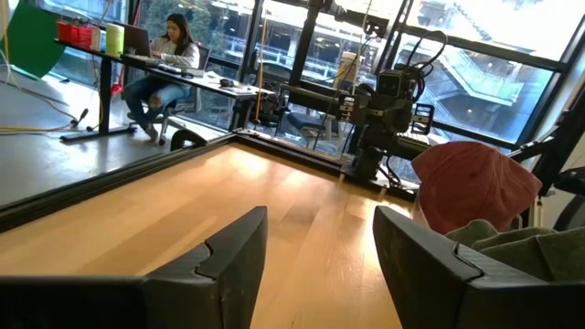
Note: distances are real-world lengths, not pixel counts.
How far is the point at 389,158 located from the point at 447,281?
2.347ft

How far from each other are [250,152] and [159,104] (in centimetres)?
242.5

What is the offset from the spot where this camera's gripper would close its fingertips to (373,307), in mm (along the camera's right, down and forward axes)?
(84, 149, 245)

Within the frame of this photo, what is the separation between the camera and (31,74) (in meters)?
3.748

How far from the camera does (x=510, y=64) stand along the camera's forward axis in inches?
124.84

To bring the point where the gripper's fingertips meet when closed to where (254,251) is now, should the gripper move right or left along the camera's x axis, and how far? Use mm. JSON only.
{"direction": "left", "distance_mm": 20}

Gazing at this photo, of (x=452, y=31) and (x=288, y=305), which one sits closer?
(x=288, y=305)

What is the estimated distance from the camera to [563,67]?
9.862ft

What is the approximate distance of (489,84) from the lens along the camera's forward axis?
3262 millimetres

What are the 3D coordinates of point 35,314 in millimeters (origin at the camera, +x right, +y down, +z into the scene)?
(-33, 19, 37)

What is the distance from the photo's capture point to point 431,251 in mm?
68

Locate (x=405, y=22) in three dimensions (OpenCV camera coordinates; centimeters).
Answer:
(120.4, -158.9, 321.4)

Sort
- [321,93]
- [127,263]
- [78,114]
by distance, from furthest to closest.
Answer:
[78,114], [321,93], [127,263]

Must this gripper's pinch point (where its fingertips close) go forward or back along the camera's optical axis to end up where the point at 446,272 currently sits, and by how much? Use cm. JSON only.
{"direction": "back", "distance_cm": 4.9}

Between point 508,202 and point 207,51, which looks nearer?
point 508,202

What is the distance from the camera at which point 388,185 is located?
0.745m

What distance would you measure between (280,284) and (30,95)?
4.324 m

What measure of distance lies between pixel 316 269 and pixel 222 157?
39.1 centimetres

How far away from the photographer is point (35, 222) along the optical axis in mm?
332

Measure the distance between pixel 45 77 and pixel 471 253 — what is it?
17.319 ft

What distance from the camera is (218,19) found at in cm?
354.7

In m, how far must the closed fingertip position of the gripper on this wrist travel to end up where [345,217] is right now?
0.476

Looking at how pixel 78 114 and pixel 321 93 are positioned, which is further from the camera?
pixel 78 114

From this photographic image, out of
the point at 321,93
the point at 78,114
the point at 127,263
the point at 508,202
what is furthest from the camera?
the point at 78,114

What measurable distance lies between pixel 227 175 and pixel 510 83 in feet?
12.250

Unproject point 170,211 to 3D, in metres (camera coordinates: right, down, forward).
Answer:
(-0.182, 0.064, 0.430)

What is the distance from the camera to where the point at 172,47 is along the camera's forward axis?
296.7cm
